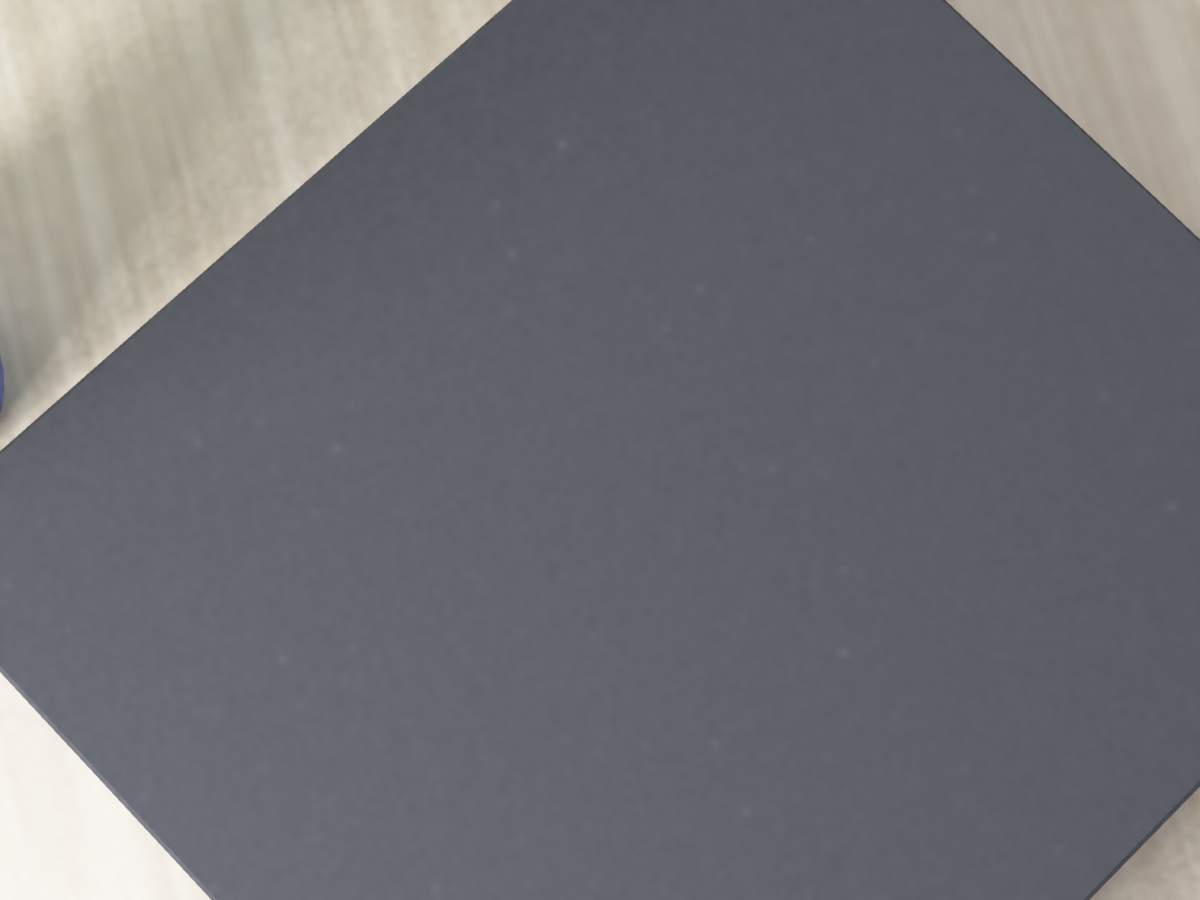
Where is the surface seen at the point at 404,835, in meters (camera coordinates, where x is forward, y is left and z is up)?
(0.481, 0.034, -0.067)

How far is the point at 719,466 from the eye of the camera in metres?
0.499

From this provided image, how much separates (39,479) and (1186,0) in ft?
0.858

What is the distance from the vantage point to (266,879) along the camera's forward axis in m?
0.479

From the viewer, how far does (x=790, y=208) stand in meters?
0.512

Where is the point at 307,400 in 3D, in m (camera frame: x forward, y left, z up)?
(0.501, 0.053, 0.009)

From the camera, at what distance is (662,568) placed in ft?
1.622

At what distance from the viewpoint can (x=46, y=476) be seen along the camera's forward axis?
1.626 feet

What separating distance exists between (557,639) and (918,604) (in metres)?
0.065

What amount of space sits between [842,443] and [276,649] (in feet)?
0.353

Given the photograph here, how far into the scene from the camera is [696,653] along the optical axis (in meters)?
0.491

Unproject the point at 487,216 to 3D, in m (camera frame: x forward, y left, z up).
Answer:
(0.510, 0.021, 0.043)

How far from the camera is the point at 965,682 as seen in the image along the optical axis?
0.491 meters

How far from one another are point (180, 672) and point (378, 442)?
0.177ft

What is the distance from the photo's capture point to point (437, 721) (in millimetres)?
486

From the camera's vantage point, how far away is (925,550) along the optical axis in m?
0.497

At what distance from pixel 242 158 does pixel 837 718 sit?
0.178m

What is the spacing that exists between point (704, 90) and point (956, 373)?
0.071m
